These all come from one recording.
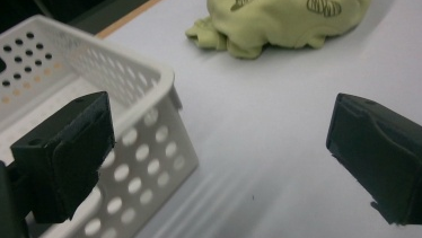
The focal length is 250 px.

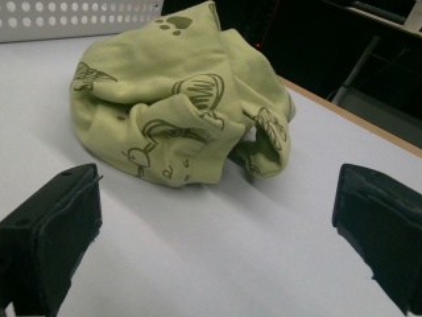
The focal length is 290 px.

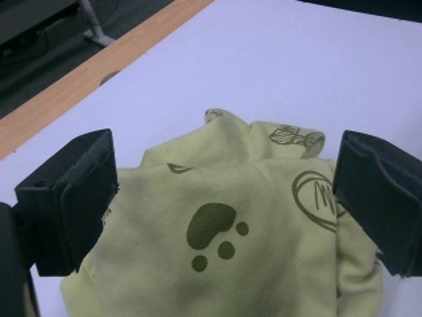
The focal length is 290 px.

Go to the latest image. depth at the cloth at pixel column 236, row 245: 5.1 inches
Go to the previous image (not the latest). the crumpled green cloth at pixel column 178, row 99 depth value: 6.6 inches
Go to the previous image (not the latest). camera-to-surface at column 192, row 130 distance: 7.0 inches
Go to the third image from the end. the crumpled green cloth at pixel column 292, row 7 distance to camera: 8.1 inches
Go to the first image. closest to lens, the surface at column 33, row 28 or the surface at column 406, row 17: The surface at column 406, row 17
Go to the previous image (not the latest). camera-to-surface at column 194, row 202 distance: 8.0 inches
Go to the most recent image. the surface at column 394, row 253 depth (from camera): 3.1 inches
